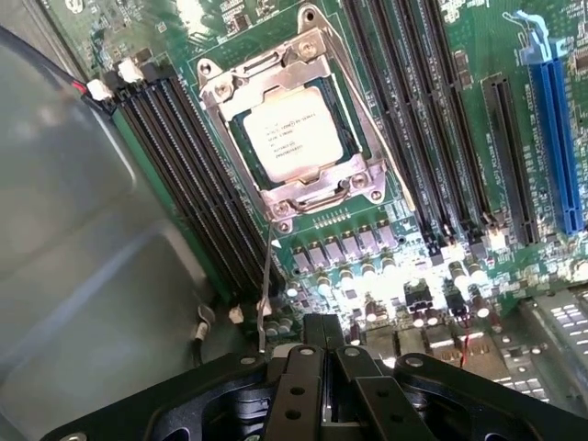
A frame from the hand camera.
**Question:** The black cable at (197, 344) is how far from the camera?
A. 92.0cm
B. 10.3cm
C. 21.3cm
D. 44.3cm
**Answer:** C. 21.3cm

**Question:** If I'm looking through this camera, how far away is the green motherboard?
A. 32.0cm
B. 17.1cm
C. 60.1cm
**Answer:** B. 17.1cm

